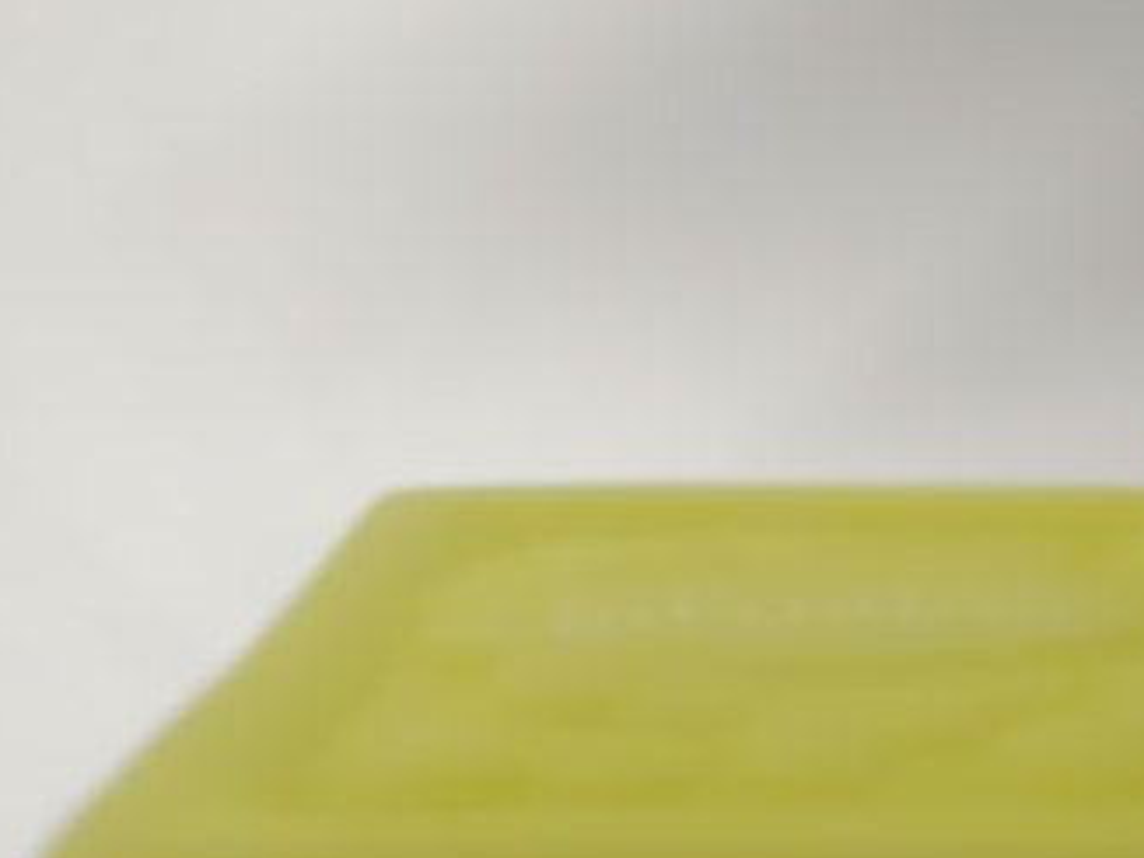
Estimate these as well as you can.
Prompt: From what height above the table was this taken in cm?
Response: 27.4 centimetres.

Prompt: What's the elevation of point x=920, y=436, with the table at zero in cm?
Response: 0.0 centimetres.

